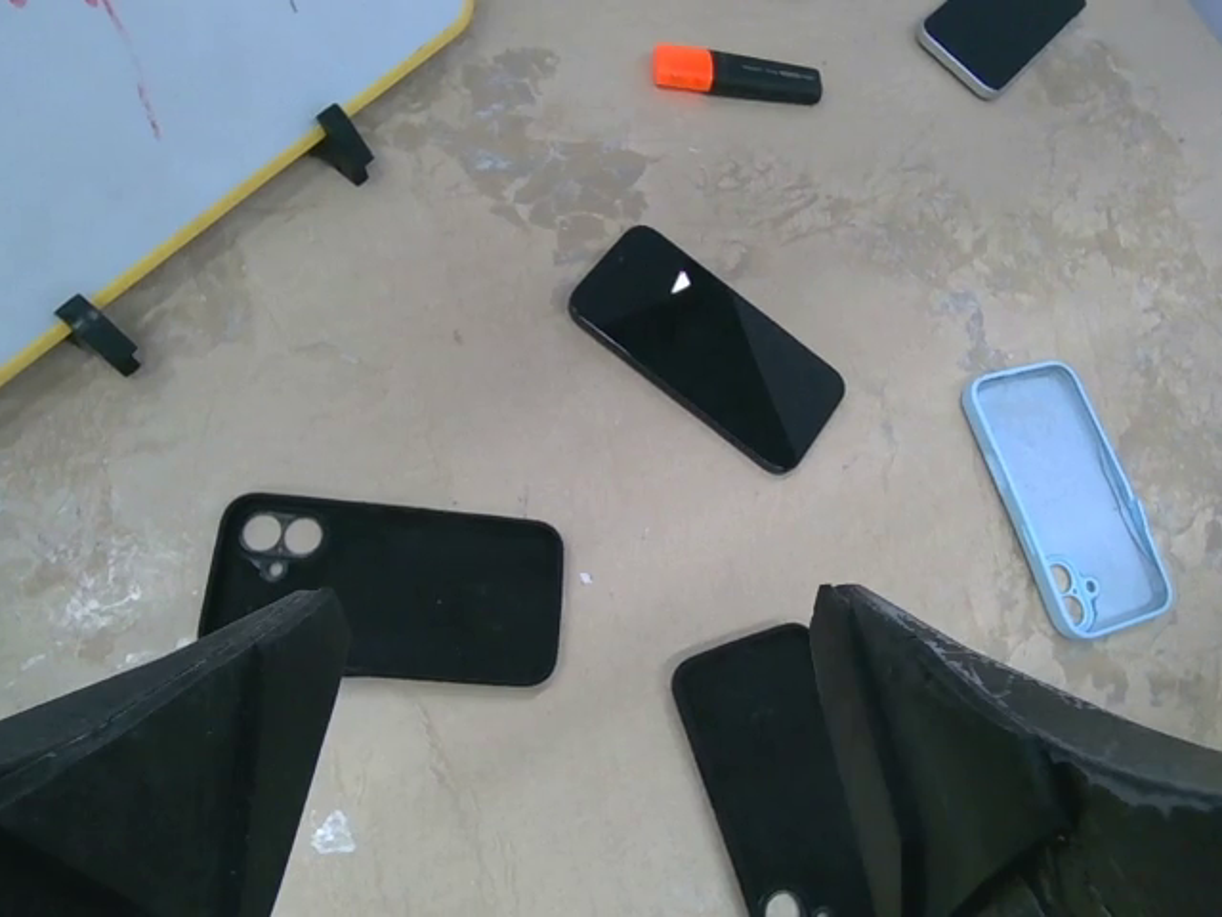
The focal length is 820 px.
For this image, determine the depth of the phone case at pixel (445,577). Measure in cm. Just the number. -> 37.1
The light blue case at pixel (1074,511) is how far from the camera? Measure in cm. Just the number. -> 45.4
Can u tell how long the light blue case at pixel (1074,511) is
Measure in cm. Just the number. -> 15.4
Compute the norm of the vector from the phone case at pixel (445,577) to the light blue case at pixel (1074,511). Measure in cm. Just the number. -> 34.2
